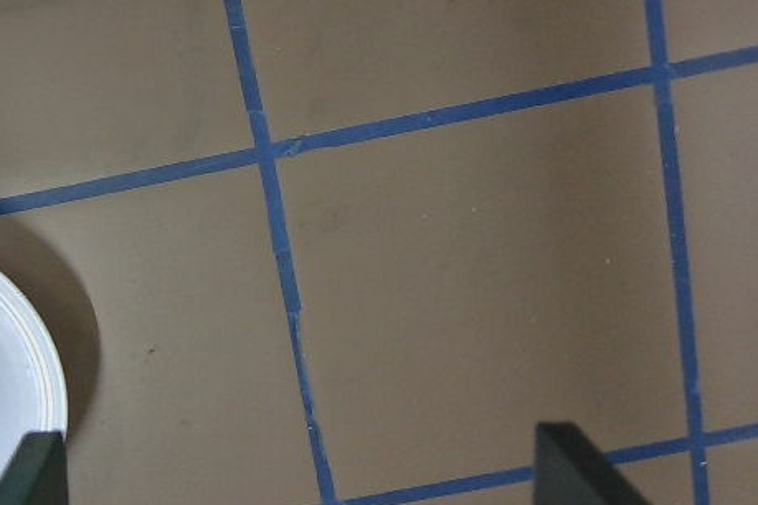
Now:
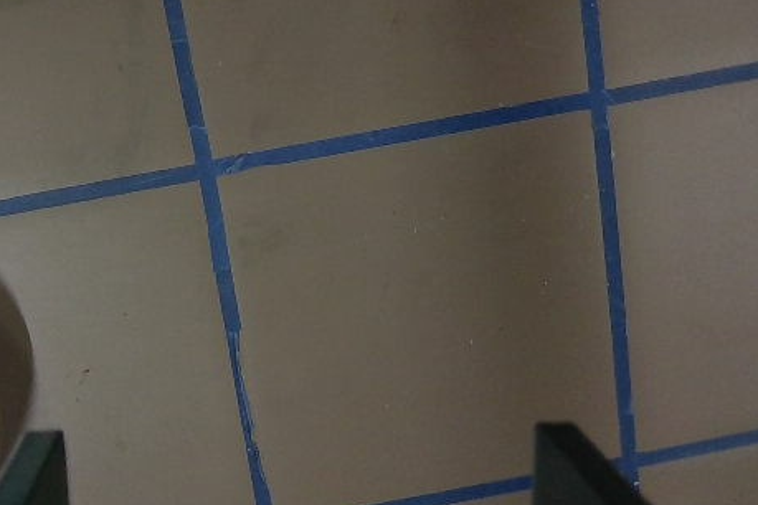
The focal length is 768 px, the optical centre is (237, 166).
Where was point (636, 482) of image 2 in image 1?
[701, 464]
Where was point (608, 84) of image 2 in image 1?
[671, 58]
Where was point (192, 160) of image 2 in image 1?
[251, 144]
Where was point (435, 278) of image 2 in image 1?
[494, 257]
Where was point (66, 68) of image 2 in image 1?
[129, 57]
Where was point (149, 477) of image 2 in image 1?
[214, 455]
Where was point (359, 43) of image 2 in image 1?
[414, 25]
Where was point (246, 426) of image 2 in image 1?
[309, 405]
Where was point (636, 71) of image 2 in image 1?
[698, 45]
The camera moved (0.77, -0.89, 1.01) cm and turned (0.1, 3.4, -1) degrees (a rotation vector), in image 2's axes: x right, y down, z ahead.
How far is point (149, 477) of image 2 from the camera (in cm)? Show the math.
Same point in image 1: (214, 455)
Lens distortion: small
Corrected for the turn = (214, 455) rotated by (-0.1, -3.4, 1) degrees = (163, 457)
Disparity in y = 457 − 477 = -20 px
Pixels from centre = 457 − 166 = 291 px
Depth = (focal length × move down − pixels from centre × move ahead) / disparity = (768 × (-0.89) − 291 × 1.01) / (-20) = (-683.52 − 293.91) / (-20) = -977.43 / (-20) = 48.9 cm
